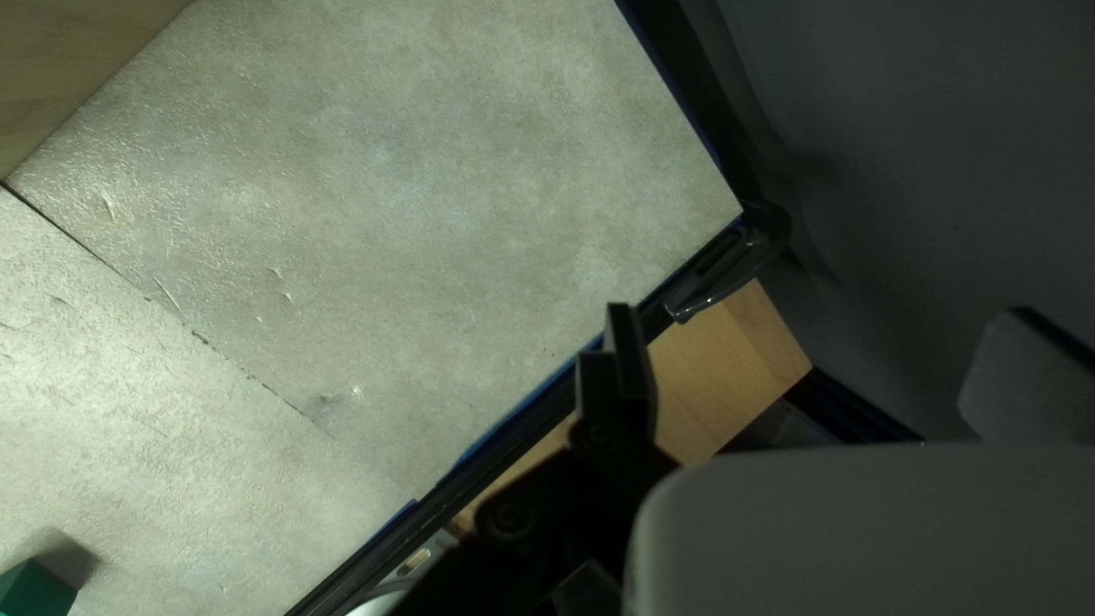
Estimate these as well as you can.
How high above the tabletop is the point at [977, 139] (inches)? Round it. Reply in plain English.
It's 5 in up.
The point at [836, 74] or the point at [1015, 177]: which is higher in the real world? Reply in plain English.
The point at [1015, 177] is higher.
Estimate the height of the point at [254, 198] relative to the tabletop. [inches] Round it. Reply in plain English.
Its height is 0 in.
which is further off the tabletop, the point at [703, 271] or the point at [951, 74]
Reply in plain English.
The point at [951, 74] is higher.
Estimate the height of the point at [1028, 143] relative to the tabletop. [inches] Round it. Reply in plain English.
Its height is 6 in.
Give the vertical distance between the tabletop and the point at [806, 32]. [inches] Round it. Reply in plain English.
Its height is 1 in.
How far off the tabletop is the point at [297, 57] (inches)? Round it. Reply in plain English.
It's 0 in up.
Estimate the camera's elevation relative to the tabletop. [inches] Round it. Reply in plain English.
The camera is at 14 in.
